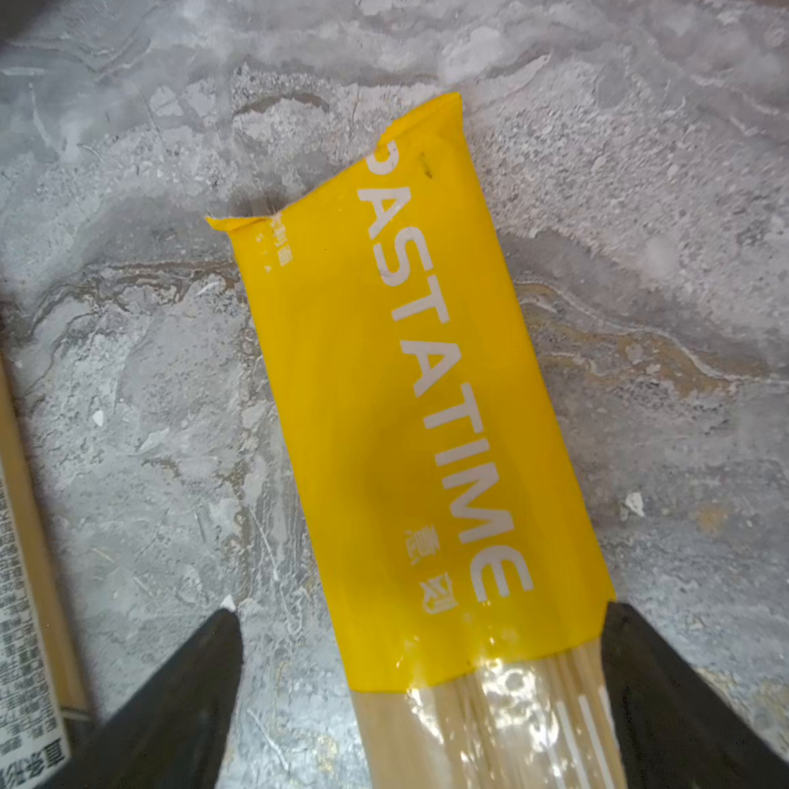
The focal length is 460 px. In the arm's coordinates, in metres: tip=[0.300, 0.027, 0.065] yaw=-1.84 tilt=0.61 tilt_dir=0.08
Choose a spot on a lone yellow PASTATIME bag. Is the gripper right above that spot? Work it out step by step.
Lone yellow PASTATIME bag: at (415, 395)
Going straight down, the gripper lands at: (441, 573)
Gap right in the image ≈ -0.007 m
Gap up in the image ≈ 0.048 m
Image right, in the arm's axes = (cos(yaw), sin(yaw)) = (cos(-1.84), sin(-1.84)) = (-0.266, -0.964)
Image up, in the arm's axes = (-sin(yaw), cos(yaw)) = (0.964, -0.266)
Move = gap right × image right + gap up × image up = -0.007 × (-0.266, -0.964) + 0.048 × (0.964, -0.266) = (0.048, -0.006) m
Target = tip + move = (0.300, 0.027) + (0.048, -0.006) = (0.348, 0.021) m
Length of the move = √(0.048² + (-0.006)²) = 0.048 m
Lined up (within 0.02 m)? 0.048 ≥ 0.02, so no
